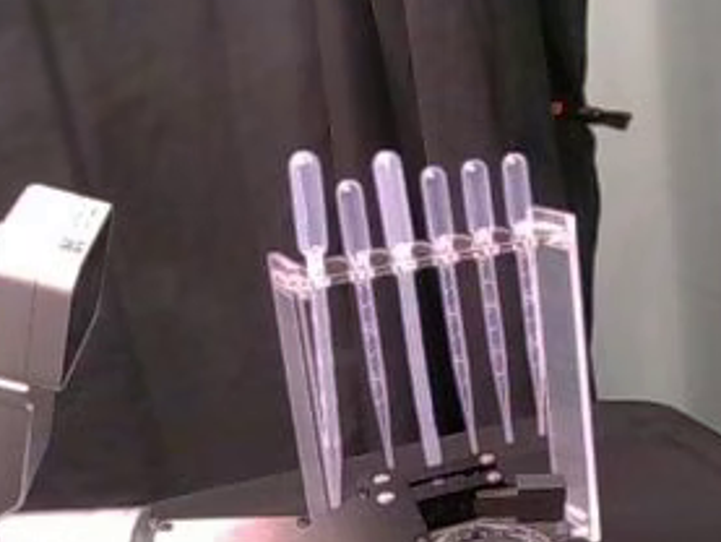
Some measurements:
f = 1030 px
Tell me the distance from the camera to point [670, 538]. In centimeters, please. Return JSON.
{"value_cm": 58.0}
Which of point [498, 37] and point [253, 121] is at the front, depth-wise? Return JSON.
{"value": "point [498, 37]"}
What's the range from the camera to point [238, 467] in centimeters? Return JSON.
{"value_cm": 130.8}
Looking at this photo, would you say point [503, 84] is nearer to the camera than point [212, 142]? Return JSON.
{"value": true}
What's the camera depth reading for point [63, 32] in centimeters? Return JSON.
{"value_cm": 118.6}
